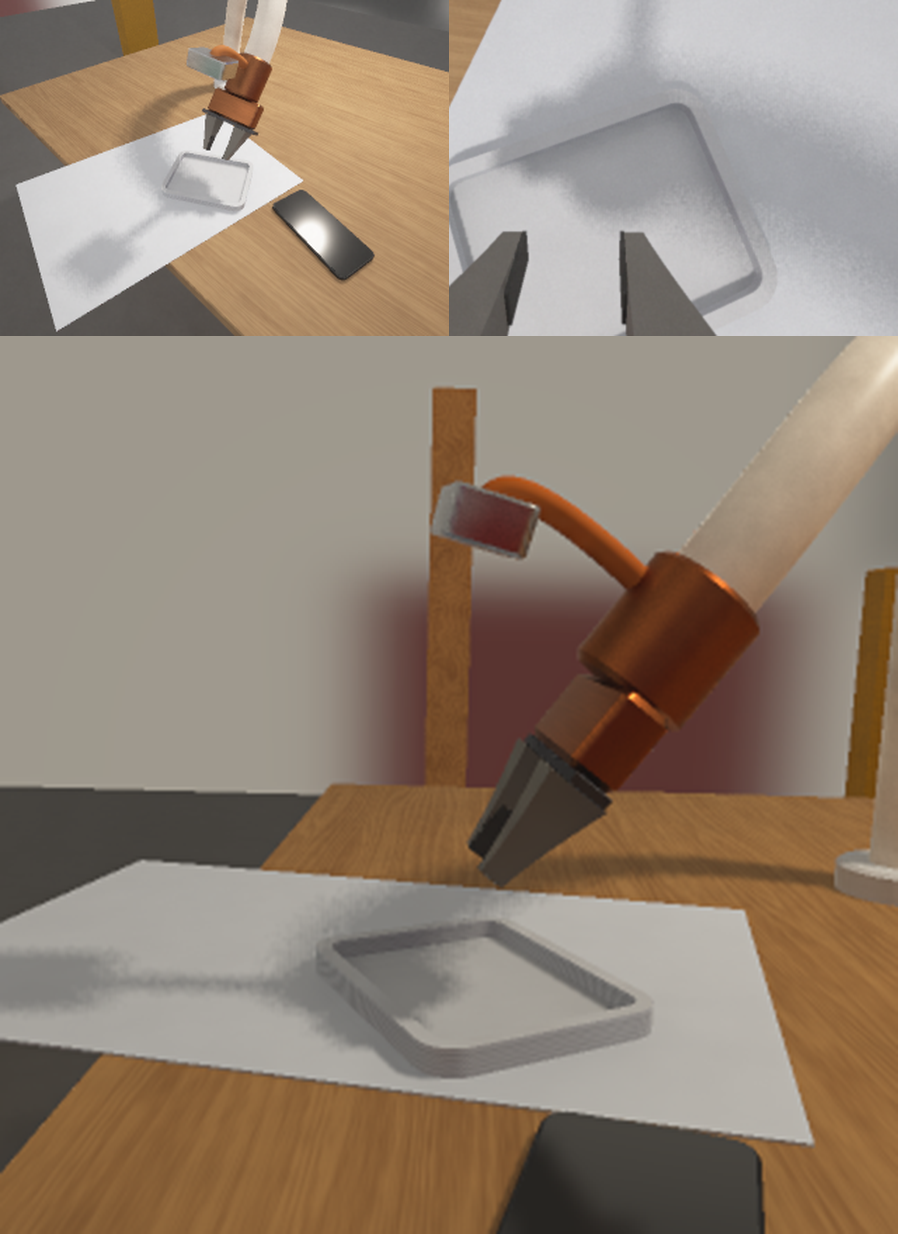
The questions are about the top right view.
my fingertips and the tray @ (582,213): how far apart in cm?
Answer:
~7.0 centimeters
